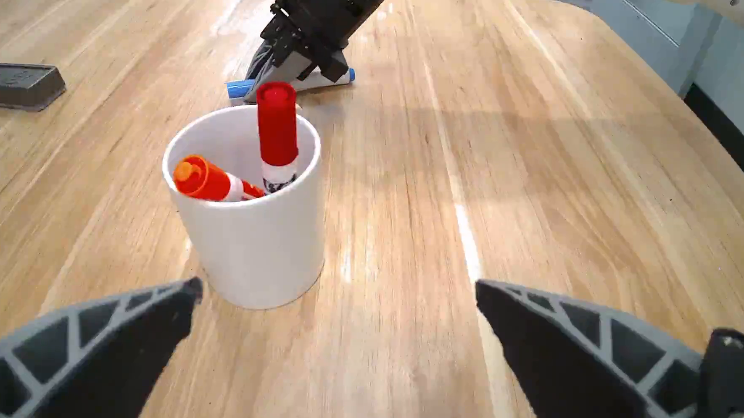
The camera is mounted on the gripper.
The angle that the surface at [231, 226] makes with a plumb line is 1 deg.
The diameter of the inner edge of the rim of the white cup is 71 mm.
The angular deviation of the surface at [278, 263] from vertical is 0 deg.
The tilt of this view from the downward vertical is 43 deg.
